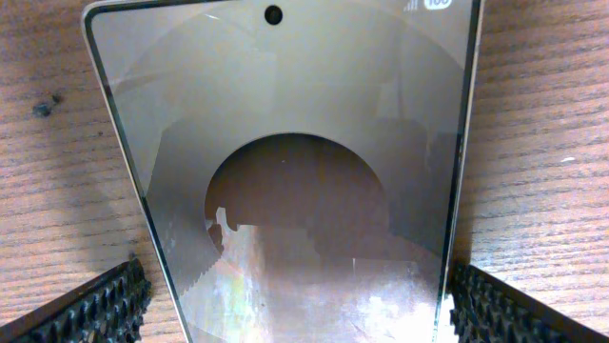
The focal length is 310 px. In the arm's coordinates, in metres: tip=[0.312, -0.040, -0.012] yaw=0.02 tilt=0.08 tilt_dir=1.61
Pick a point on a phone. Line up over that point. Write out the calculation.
Phone: at (288, 104)
Where the gripper would land: (303, 281)
Offset right in the image ≈ -0.004 m
Offset up in the image ≈ 0.055 m
Image right, in the arm's axes = (cos(yaw), sin(yaw)) = (cos(0.02), sin(0.02)) = (1.000, 0.020)
Image up, in the arm's axes = (-sin(yaw), cos(yaw)) = (-0.020, 1.000)
Move = offset right · image right + offset up · image up = -0.004 · (1.000, 0.020) + 0.055 · (-0.020, 1.000) = (-0.005, 0.055) m
New position = tip + move = (0.312, -0.040) + (-0.005, 0.055) = (0.307, 0.015) m
Length of the move = √((-0.005)² + 0.055²) = 0.055 m
Already lined up (within 0.02 m)? 0.055 ≥ 0.02, so no
